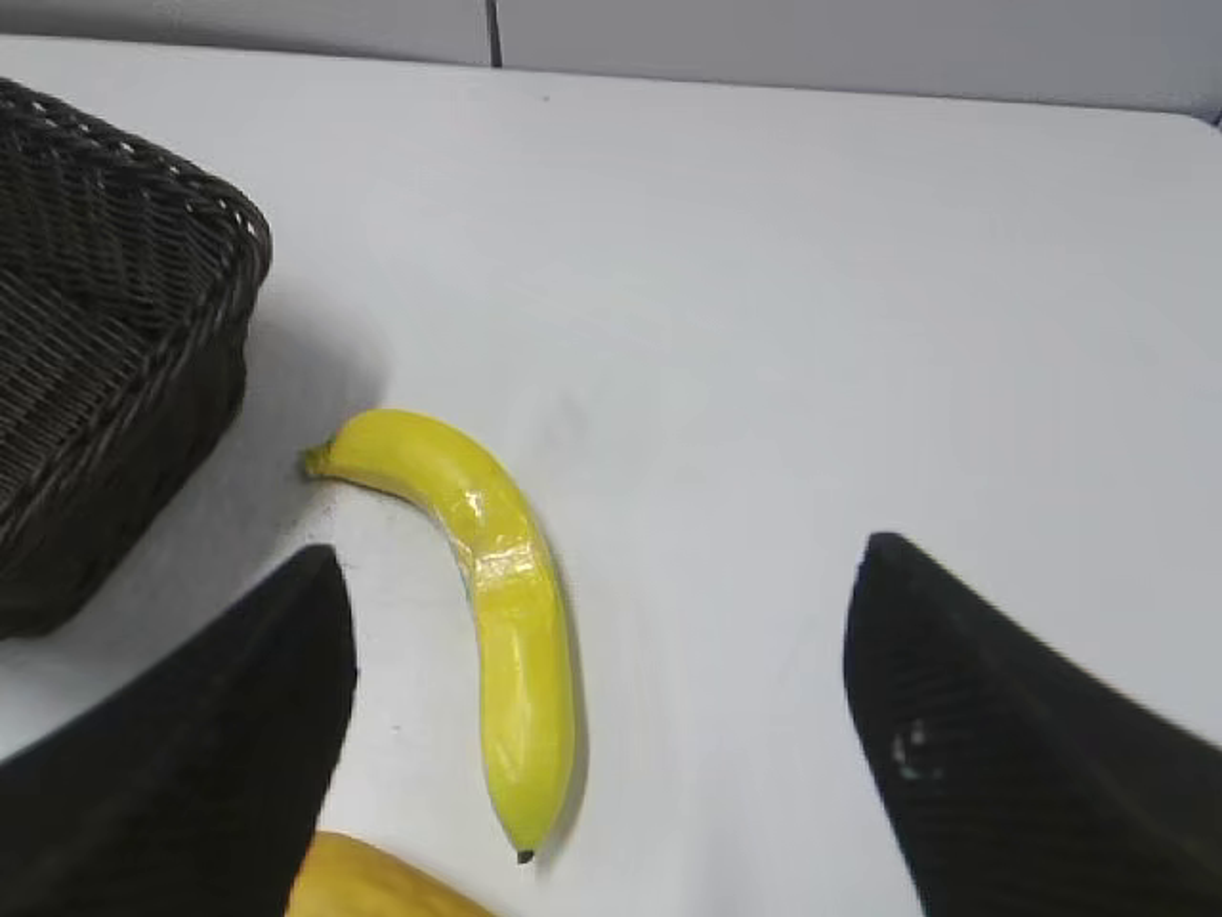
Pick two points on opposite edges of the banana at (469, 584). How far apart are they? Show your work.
True span: about 15.9 cm
Endpoints: (373, 408), (582, 790)
Apparent span = sqrt((582 - 373)^2 + (790 - 408)^2) = 435 px
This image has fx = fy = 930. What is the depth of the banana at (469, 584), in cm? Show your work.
Depth = focal length * true span / apparent span = 930 * 15.9 / 435 = 34.0 cm
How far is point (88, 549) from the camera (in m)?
0.333
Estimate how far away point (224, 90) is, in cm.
47.3
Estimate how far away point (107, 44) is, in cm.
48.9
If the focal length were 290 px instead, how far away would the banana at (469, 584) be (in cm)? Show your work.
Depth = focal length * true span / apparent span = 290 * 15.9 / 435 = 10.6 cm
